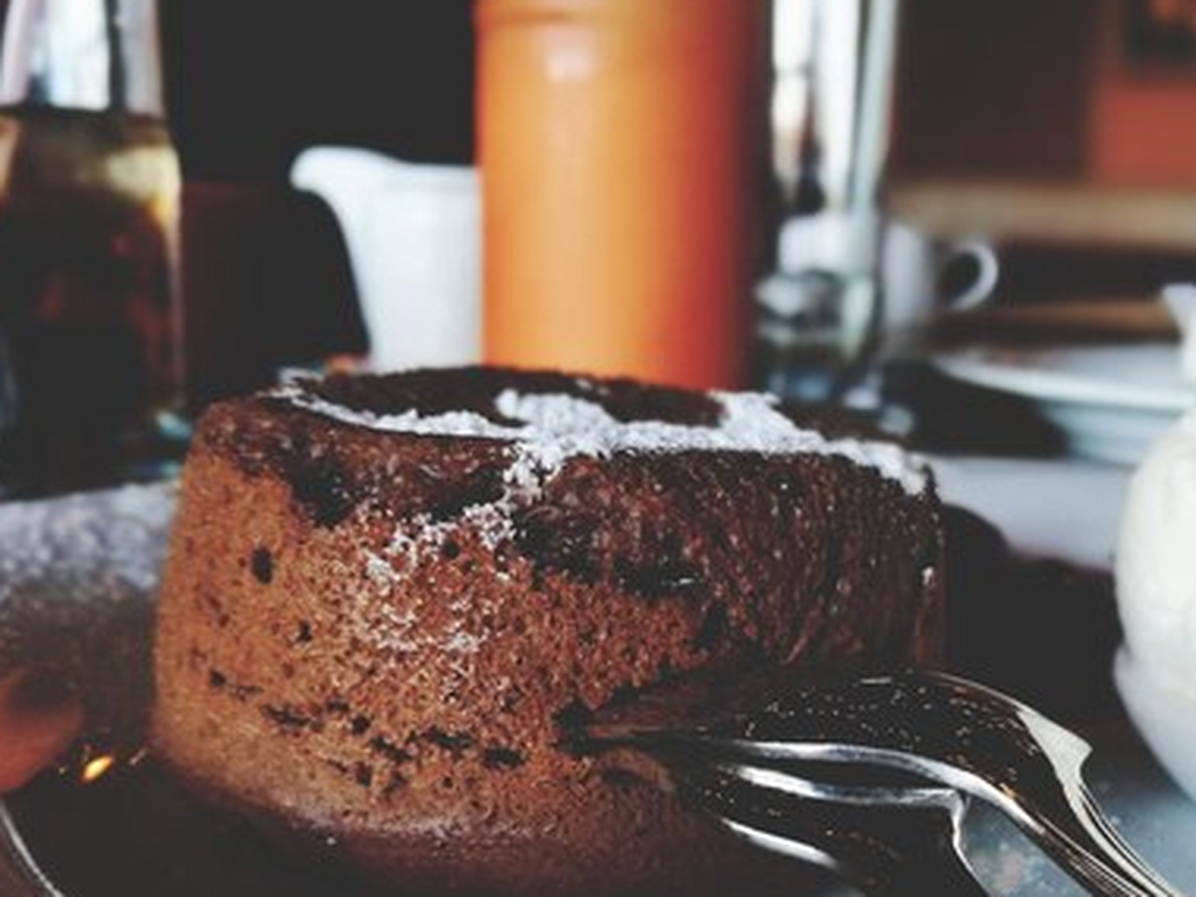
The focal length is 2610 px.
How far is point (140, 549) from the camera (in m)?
0.300
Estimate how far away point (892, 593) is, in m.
0.249
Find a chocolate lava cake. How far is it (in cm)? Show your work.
Position in the image: (517, 621)
Edges: (158, 665), (939, 558)
Apparent span = sqrt((939 - 158)^2 + (665 - 558)^2) = 788 px
Physical span: about 7.1 cm
Distance from the camera = focal length * physical span / apparent span = 2610 * 7.1 / 788 = 23.5 cm
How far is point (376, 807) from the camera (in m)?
0.234
